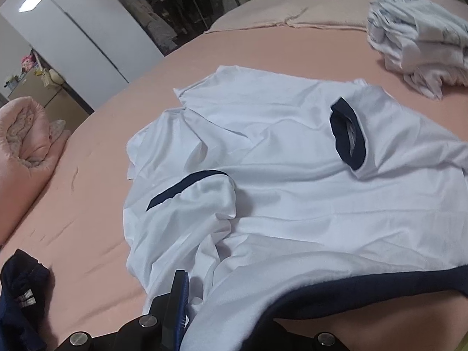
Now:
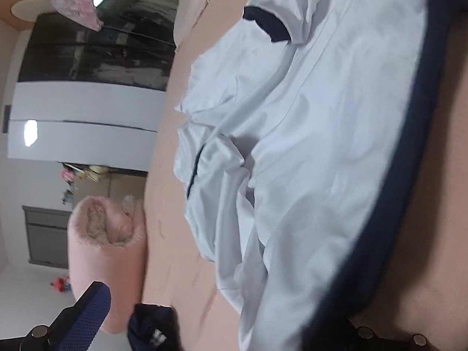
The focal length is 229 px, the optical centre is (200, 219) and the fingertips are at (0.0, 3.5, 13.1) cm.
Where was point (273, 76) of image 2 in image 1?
[309, 173]
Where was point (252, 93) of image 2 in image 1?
[280, 169]
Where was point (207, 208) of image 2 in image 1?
[169, 230]
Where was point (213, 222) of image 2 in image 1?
[166, 245]
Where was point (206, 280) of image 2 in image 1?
[108, 282]
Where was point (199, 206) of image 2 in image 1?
[162, 223]
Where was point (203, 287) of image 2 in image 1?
[100, 286]
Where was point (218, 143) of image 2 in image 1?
[225, 185]
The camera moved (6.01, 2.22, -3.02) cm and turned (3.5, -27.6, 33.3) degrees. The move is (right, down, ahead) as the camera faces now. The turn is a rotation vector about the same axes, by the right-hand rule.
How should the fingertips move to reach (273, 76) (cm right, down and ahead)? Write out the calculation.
Same point in image 1: (309, 173)
Lens distortion: significant, but it mostly cancels in the depth
With the camera's turn undone = (309, 173) rotated by (-3.5, 27.6, -33.3) degrees = (420, 60)
Disparity in x = 420 - 273 = 147 px
Pixels from centre = 420 - 200 = 220 px
Depth = (focal length * move right - pixels from centre * move ahead) / disparity = (229 * 6.01 - 220 * (-3.02)) / 147 = (1376.29 - (-664.4)) / 147 = 2040.69 / 147 = 13.9 cm
Right of the camera ~ 5.4 cm
Down from the camera ~ -10.6 cm
Offset = (right, down, depth) - fingertips = (5.4, -10.6, 13.9) - (0.0, 3.5, 13.1) = (5.4, -14.1, 0.8) cm
Between the fingers? no
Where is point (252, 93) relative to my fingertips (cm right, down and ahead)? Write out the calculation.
Same point in image 1: (280, 169)
Lens distortion: significant, but it mostly cancels in the depth
With the camera's turn undone = (280, 169) rotated by (-3.5, 27.6, -33.3) degrees = (375, 87)
Disparity in x = 375 - 252 = 123 px
Pixels from centre = 375 - 200 = 175 px
Depth = (focal length * move right - pixels from centre * move ahead) / disparity = (229 * 6.01 - 175 * (-3.02)) / 123 = (1376.29 - (-528.5)) / 123 = 1904.79 / 123 = 15.5 cm
Right of the camera ~ 4.0 cm
Down from the camera ~ -9.8 cm
Offset = (right, down, depth) - fingertips = (4.0, -9.8, 15.5) - (0.0, 3.5, 13.1) = (4.0, -13.3, 2.4) cm
Between the fingers? no
